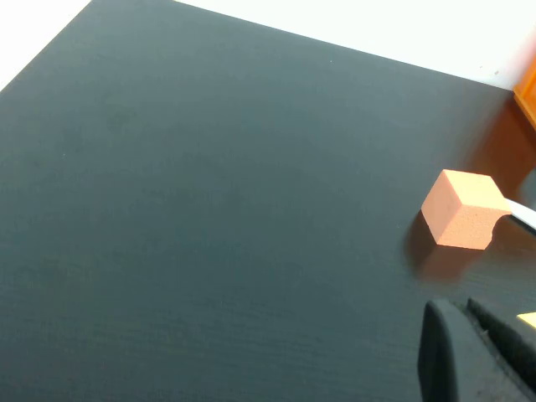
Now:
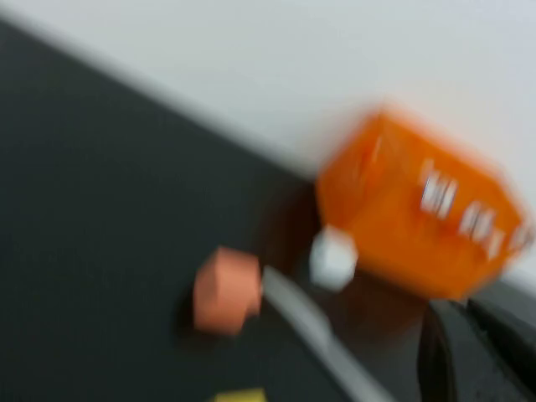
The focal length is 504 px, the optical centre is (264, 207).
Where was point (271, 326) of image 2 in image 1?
[525, 248]
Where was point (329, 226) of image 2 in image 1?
out of view
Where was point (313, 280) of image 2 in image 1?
out of view
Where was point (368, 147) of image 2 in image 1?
out of view
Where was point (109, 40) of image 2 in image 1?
[269, 21]
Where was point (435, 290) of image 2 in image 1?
out of view
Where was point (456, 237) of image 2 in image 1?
out of view
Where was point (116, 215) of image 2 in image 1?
[325, 163]
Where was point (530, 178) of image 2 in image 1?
out of view
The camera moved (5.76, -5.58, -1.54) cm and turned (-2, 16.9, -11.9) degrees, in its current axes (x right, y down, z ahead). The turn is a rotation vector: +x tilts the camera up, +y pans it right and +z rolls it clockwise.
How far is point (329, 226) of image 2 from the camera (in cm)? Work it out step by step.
Match in image 1: out of view, so can't triangulate
Depth ~ 56.4 cm
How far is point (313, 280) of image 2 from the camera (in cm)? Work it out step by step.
Match in image 1: out of view, so can't triangulate
Depth ~ 48.8 cm
